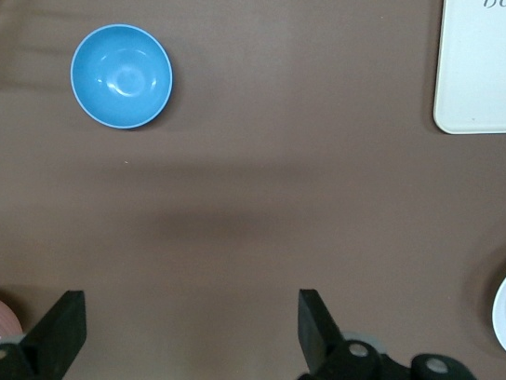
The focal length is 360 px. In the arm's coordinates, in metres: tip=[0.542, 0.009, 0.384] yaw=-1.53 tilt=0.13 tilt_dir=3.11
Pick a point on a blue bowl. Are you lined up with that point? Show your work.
Blue bowl: at (121, 68)
Spot straight below the gripper: (211, 144)
Gap right in the image ≈ -0.126 m
Gap up in the image ≈ 0.114 m
Image right, in the arm's axes = (cos(yaw), sin(yaw)) = (cos(-1.53), sin(-1.53)) = (0.041, -0.999)
Image up, in the arm's axes = (-sin(yaw), cos(yaw)) = (0.999, 0.041)
Move = gap right × image right + gap up × image up = -0.126 × (0.041, -0.999) + 0.114 × (0.999, 0.041) = (0.109, 0.131) m
Goal = tip + move = (0.542, 0.009) + (0.109, 0.131) = (0.651, 0.140) m
Distance to move = √(0.109² + 0.131²) = 0.170 m
Lined up (within 0.02 m)? 0.170 ≥ 0.02, so no
